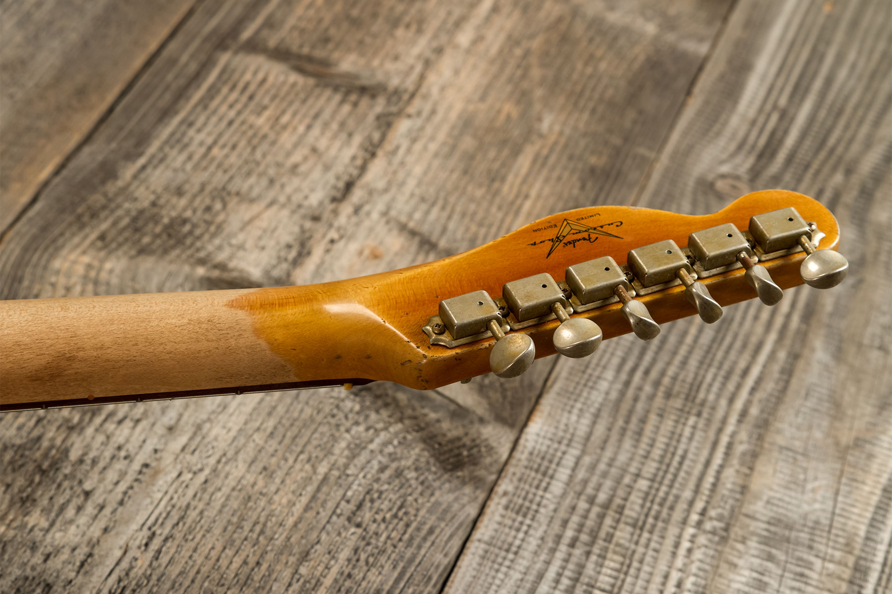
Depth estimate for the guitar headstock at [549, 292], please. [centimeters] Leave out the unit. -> 37.6
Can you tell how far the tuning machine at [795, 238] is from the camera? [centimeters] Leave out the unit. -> 39.4
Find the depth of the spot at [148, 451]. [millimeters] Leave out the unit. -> 467
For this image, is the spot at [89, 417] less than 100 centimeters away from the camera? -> Yes.
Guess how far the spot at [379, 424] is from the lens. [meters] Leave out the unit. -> 0.481
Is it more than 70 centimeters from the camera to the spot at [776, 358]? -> No.
